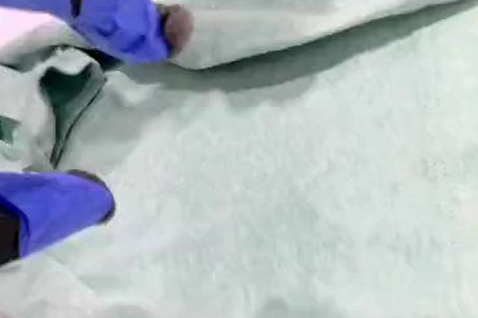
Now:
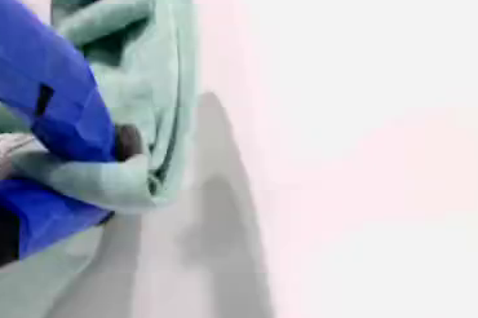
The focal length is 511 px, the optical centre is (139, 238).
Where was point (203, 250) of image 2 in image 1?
out of view
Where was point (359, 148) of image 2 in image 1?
out of view
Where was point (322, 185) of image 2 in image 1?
out of view
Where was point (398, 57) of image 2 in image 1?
out of view
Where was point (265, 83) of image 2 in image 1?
out of view
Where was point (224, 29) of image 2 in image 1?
out of view
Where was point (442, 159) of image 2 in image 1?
out of view
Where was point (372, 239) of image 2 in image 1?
out of view
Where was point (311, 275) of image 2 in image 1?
out of view
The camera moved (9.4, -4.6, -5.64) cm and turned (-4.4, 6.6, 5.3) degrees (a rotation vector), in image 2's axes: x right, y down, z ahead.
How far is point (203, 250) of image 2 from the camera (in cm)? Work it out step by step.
Match in image 1: out of view, so can't triangulate
Depth by eye ≈ 16.6 cm
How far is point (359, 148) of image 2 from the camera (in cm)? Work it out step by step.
Match in image 1: out of view, so can't triangulate
Depth by eye ≈ 15.3 cm
